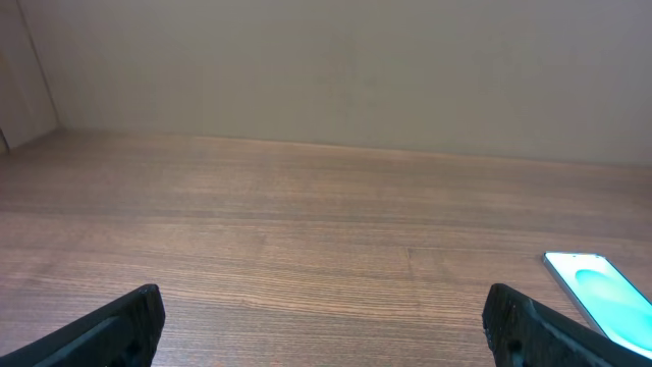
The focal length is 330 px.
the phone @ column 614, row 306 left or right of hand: right
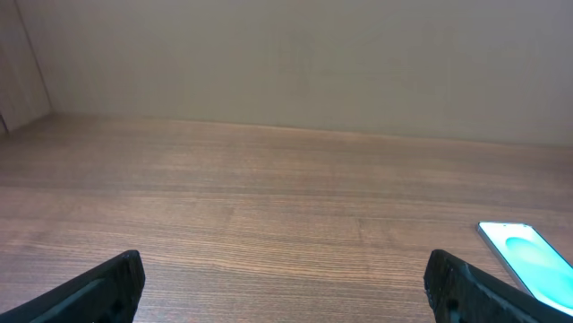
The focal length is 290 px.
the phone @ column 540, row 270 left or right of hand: right
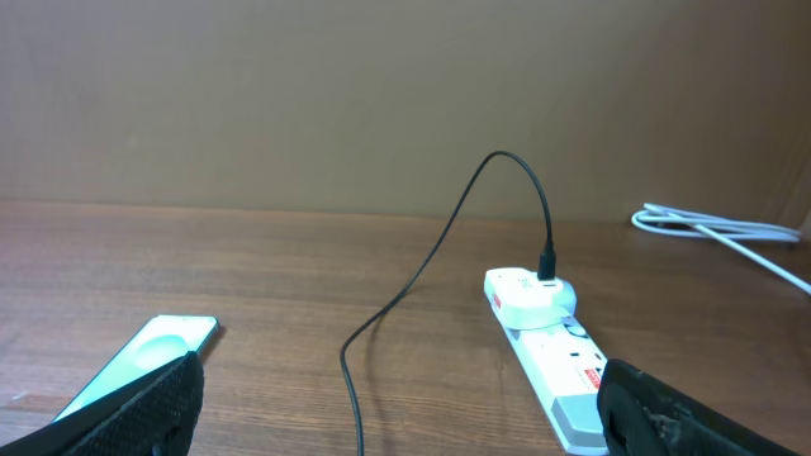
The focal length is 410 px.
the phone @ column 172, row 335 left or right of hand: left
